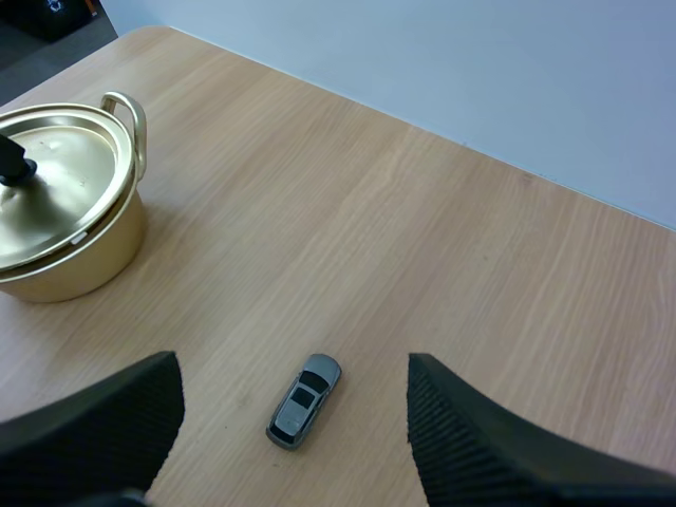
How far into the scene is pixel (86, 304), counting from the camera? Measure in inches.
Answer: 13
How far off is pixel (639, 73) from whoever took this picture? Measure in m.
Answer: 0.30
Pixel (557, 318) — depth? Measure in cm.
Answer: 32
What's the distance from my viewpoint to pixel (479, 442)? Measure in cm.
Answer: 7
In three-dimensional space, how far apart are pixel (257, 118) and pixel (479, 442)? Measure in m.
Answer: 0.45
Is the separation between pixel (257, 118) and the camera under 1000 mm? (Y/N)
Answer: Y.
